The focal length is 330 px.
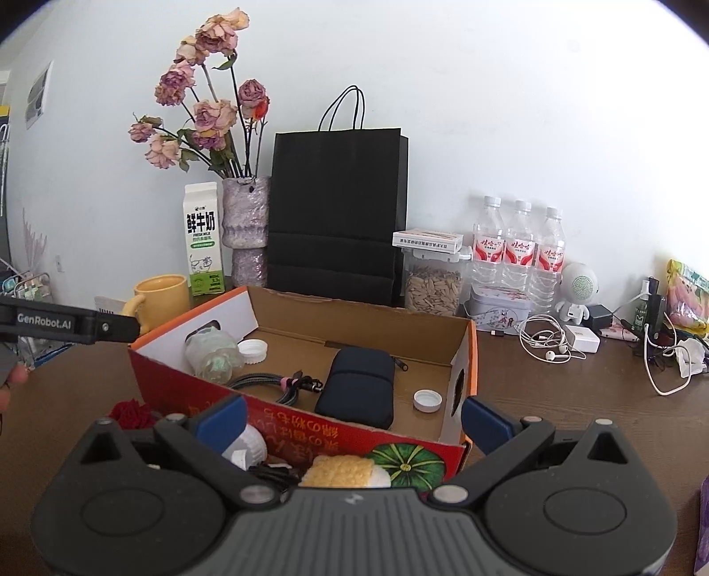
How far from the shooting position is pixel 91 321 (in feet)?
0.517

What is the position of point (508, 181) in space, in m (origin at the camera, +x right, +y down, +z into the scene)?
(0.297, -0.270, 0.552)

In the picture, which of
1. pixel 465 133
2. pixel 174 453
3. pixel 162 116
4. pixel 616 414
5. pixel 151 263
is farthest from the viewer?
pixel 151 263

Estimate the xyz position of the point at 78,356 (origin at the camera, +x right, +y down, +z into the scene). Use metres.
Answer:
(-0.434, 0.057, 0.378)

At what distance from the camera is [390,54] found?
51.5 cm

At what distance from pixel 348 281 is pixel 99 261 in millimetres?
1086

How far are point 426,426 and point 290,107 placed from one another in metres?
0.688

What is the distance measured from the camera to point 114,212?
0.884 meters

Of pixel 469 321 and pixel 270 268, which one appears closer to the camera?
pixel 469 321

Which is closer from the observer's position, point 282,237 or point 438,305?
point 438,305

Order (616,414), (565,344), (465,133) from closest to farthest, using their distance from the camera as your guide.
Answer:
1. (616,414)
2. (565,344)
3. (465,133)

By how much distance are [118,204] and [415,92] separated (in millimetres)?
993

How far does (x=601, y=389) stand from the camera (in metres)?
0.361

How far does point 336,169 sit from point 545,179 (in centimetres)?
40.5

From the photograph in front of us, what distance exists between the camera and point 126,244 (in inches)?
35.69

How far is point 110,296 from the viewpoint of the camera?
1031mm

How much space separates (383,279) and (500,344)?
0.229 meters

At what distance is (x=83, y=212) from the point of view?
94.7 centimetres

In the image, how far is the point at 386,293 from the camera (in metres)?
0.584

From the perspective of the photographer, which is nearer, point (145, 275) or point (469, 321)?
point (469, 321)

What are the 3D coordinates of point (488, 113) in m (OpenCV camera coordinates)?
(0.259, -0.403, 0.513)

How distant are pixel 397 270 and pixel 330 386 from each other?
1.037 ft

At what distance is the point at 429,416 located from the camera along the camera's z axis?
325mm
